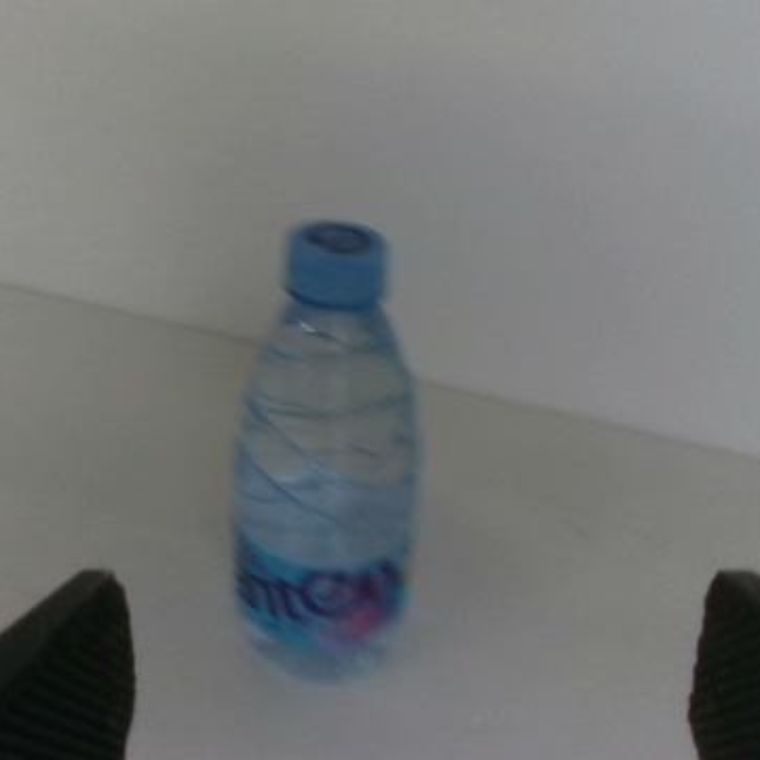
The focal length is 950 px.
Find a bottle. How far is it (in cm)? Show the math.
Position in the image: (324, 457)
Endpoints: (237, 450), (416, 450)
Span in pixels = 416 − 237 = 179 px
Actual span ≈ 6.2 cm
Depth = focal length × actual span ÷ span in pixels = 950 × 6.2 ÷ 179 = 32.9 cm
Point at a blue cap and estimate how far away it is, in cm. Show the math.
Position in the image: (338, 250)
Endpoints: (289, 261), (385, 268)
Span in pixels = √((385 − 289)² + (268 − 261)²) = 96 px
Actual span ≈ 3.0 cm
Depth = focal length × actual span ÷ span in pixels = 950 × 3.0 ÷ 96 = 29.7 cm
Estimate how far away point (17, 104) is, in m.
0.54
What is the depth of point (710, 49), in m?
0.41
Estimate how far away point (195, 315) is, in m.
0.57
